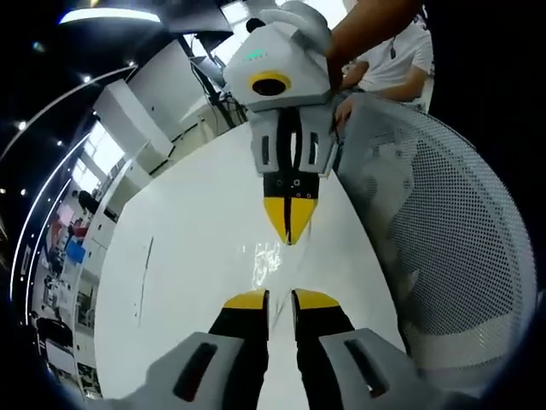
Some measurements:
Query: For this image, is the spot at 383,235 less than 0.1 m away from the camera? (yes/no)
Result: no
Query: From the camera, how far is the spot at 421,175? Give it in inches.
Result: I'd say 6.7 in.
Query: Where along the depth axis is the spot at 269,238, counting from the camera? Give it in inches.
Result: 12.7 in.
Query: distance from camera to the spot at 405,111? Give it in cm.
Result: The depth is 16.4 cm.
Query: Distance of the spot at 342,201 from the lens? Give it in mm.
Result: Around 305 mm.
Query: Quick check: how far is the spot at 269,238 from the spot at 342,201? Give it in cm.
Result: Close to 14.7 cm.
